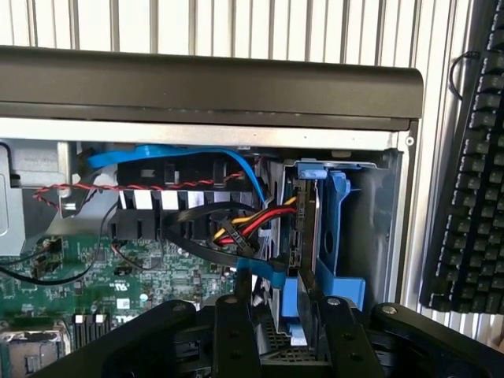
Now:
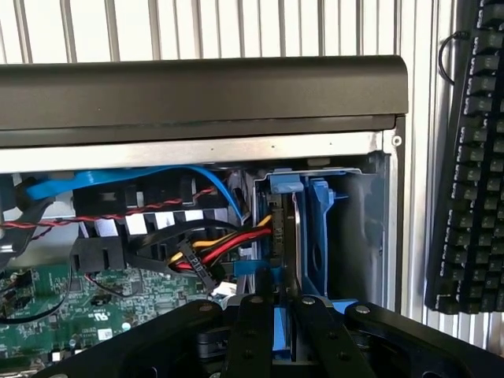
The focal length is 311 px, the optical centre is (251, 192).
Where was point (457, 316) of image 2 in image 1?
[449, 314]
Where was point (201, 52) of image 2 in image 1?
[233, 51]
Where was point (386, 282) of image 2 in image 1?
[390, 263]
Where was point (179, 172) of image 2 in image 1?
[213, 156]
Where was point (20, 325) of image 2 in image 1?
[47, 288]
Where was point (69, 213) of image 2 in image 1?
[112, 185]
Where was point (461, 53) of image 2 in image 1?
[471, 71]
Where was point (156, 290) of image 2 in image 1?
[173, 267]
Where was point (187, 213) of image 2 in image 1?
[216, 194]
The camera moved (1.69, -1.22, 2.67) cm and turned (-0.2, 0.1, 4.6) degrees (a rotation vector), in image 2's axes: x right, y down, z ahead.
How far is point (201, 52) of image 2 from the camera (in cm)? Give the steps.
Same point in image 1: (233, 51)
Lens distortion: small
Without the rotation = (233, 51) rotated by (0.2, -0.1, -4.6) degrees = (221, 52)
Disparity in x = 221 − 201 = 20 px
Pixels from centre = 221 − 251 = -30 px
Depth = (focal length × move right − pixels from centre × move ahead) / disparity = (311 × 1.69 − (-30) × 2.67) / 20 = (525.59 − (-80.1)) / 20 = 605.69 / 20 = 30.3 cm
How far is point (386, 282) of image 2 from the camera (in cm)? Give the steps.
Same point in image 1: (390, 263)
Lens distortion: small
Without the rotation = (390, 263) rotated by (0.2, -0.1, -4.6) degrees = (394, 250)
Disparity in y = 250 − 282 = -32 px
Pixels from centre = 250 − 192 = 58 px
Depth = (focal length × move down − pixels from centre × move ahead) / disparity = (311 × (-1.22) − 58 × 2.67) / (-32) = (-379.42 − 154.86) / (-32) = -534.28 / (-32) = 16.7 cm
